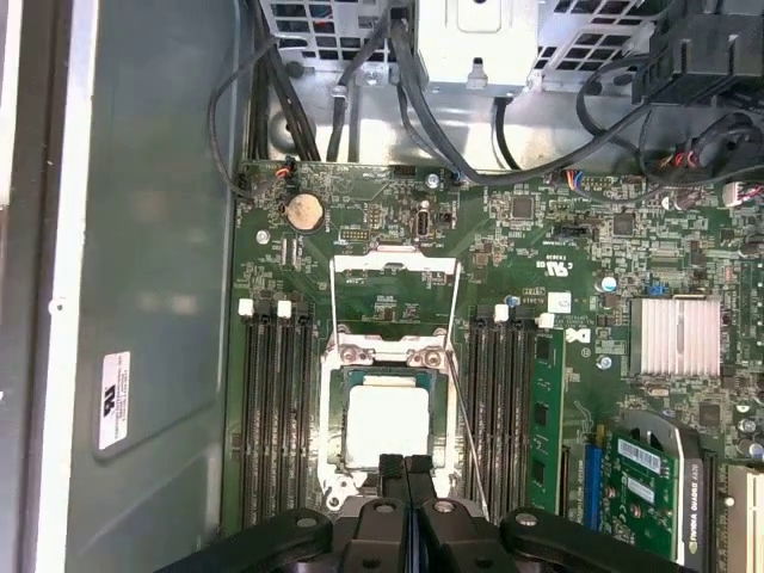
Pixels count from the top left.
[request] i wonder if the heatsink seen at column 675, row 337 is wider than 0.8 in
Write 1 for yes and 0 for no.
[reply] 1
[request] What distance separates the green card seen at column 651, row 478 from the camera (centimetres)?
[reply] 20.9
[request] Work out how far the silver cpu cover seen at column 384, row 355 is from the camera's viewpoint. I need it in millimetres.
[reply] 258
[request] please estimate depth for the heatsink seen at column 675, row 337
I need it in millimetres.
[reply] 256
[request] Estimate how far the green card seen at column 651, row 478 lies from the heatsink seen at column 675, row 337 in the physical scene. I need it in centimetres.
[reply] 8.5
